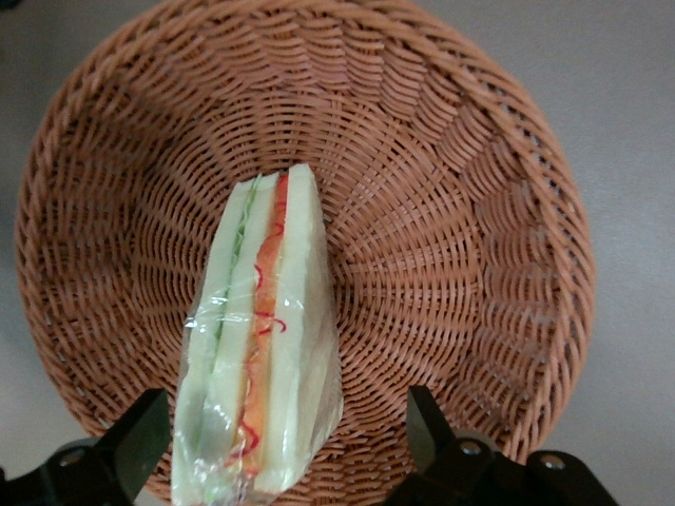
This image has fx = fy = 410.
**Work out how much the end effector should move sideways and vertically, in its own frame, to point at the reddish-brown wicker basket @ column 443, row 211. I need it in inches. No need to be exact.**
3 in to the right, 3 in up

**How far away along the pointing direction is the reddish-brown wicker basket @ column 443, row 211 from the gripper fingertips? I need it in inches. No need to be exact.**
3 in

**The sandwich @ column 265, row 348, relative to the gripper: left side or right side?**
left

